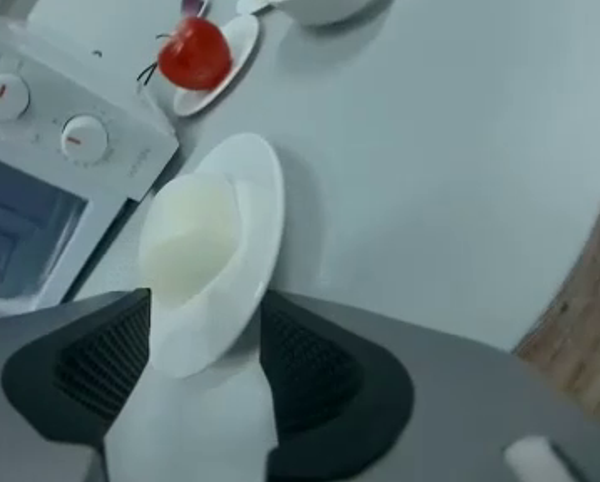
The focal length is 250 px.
For the point at column 2, row 37 versus the point at column 109, row 241, the deeper object is the point at column 109, row 241.
The image puts the point at column 42, row 72 at a depth of 9.0 cm.
Of the point at column 420, row 111 and the point at column 289, row 39, nearest the camera position is the point at column 420, row 111.
The distance between the lens and the point at column 348, row 253 is 12.4 cm.
